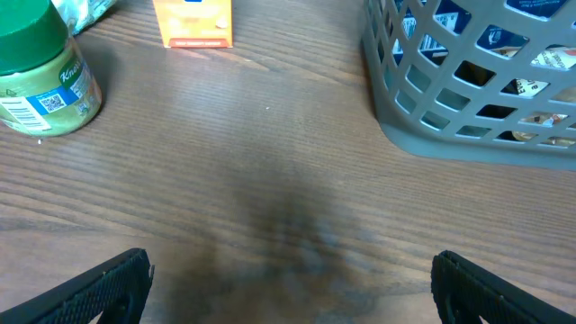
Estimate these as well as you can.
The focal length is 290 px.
How far is the green-lidded jar at pixel <50, 97> beyond where the jaws currently end, along the gripper axis? Report lengths in inches.
4.7 in.
Would the gripper have to move left or right to meet the container at pixel <451, 116>?
Right.
Estimate the left/right move needed to align the gripper with the orange Redoxon box at pixel <194, 21>. Report lengths in inches.
3.5 in to the left.
How far must I translate sideways so my jaws align with the green-lidded jar at pixel <50, 97>? Report lengths in inches.
6.2 in to the left.
how far is the container at pixel <451, 116> off the gripper line vertically in the hand cam
Report lengths in inches.
0.3 in up.
Would the gripper still be short of the orange Redoxon box at pixel <194, 21> after advancing 20 in in the direction it points?
No.
Tool tip moves 3 in along its heading. Still short of the container at pixel <451, 116> afterwards?
Yes.
